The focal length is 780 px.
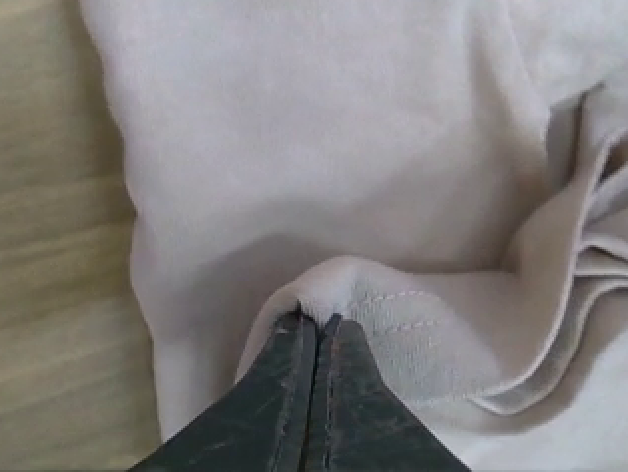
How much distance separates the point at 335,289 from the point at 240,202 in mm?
27

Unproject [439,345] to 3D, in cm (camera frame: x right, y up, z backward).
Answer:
(2.8, -2.5, -17.4)

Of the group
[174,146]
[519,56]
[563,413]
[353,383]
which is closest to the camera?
[353,383]

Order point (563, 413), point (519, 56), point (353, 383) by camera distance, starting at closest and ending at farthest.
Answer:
point (353, 383), point (519, 56), point (563, 413)

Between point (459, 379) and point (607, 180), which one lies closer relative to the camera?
point (459, 379)

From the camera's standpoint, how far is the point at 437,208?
18.5 cm

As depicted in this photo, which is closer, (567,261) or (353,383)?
(353,383)

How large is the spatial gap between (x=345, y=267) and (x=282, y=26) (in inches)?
2.04

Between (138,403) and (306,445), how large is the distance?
103 mm

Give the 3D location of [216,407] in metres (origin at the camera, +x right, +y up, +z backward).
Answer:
(-0.012, -0.021, -0.097)

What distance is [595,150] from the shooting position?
19.3 cm

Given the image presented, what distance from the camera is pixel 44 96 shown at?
151mm

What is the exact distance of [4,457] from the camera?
17.2 cm

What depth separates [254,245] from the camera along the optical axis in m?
0.169

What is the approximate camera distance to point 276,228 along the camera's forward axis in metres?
0.170

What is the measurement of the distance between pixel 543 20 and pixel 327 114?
57mm

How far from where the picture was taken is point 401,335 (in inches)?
6.79

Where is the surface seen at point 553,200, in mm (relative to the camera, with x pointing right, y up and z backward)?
(60, 9, -191)

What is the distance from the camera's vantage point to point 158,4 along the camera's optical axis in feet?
0.482

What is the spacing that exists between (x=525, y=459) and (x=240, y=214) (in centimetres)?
10.5

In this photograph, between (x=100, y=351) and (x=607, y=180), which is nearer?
(x=100, y=351)

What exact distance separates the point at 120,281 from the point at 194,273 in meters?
0.016

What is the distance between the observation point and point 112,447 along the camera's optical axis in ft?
0.592
